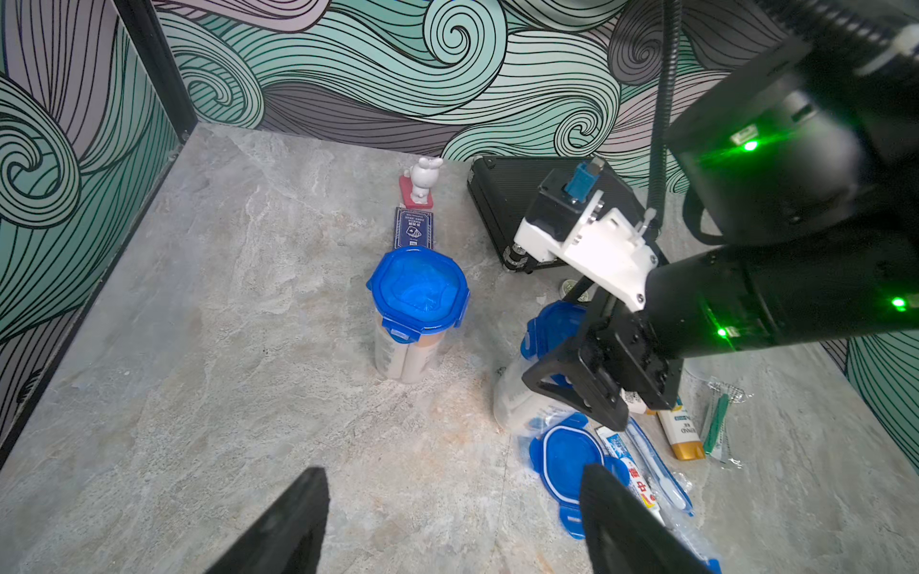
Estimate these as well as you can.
**Question:** Must the jaws be moved left so they line up with the dark-blue card box at (412,228)? Write 1 for yes and 0 for no.
**Answer:** 1

**Question:** How far is the fingertip position from the loose blue lid at (565,458)?
**Answer:** 32.3 cm

**Question:** Is the gripper going to be short of the dark-blue card box at (412,228) even after moving 90 cm in the direction it points? Write 1 for yes and 0 for no.
**Answer:** 0

